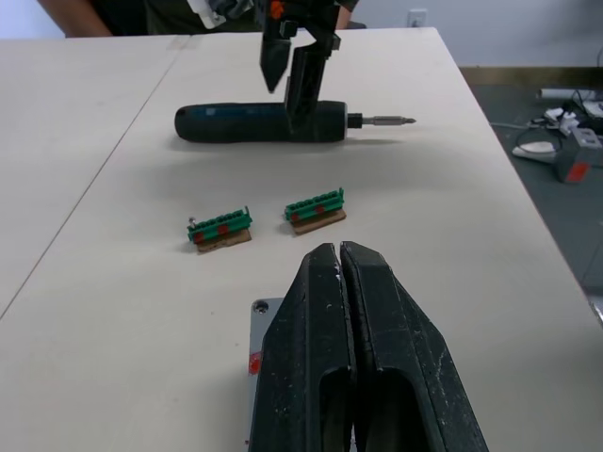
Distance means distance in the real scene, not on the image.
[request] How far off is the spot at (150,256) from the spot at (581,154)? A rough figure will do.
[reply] 1.14m
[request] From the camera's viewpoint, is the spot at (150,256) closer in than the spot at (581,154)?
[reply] yes
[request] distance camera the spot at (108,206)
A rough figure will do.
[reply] 0.29m
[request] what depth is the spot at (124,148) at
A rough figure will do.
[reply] 0.35m
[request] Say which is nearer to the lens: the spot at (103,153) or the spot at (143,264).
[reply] the spot at (143,264)
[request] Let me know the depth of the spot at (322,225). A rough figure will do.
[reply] 0.26m
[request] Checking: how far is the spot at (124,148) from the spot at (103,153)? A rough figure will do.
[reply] 0.02m
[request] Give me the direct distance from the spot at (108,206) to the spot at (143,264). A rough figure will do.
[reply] 0.07m
